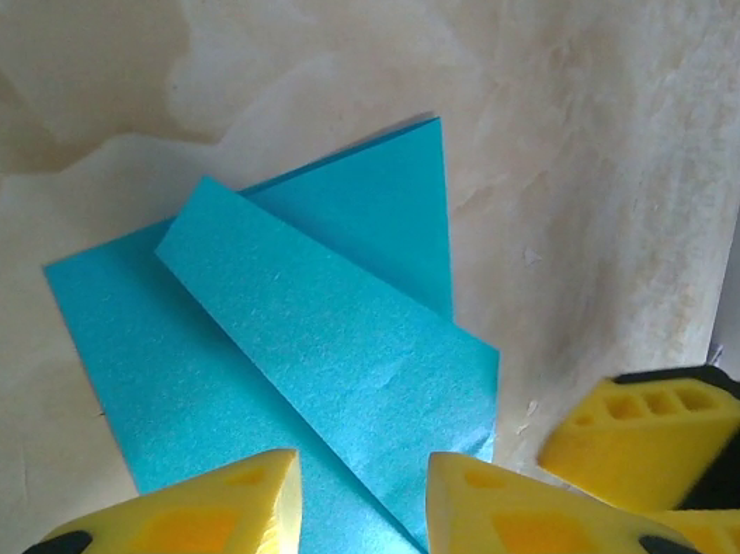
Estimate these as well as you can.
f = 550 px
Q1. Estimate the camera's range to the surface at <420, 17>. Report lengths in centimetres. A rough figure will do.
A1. Approximately 13 centimetres.

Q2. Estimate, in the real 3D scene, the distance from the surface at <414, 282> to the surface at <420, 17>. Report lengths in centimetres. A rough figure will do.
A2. Approximately 7 centimetres.

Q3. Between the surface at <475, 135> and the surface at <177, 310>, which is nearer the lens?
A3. The surface at <177, 310>.

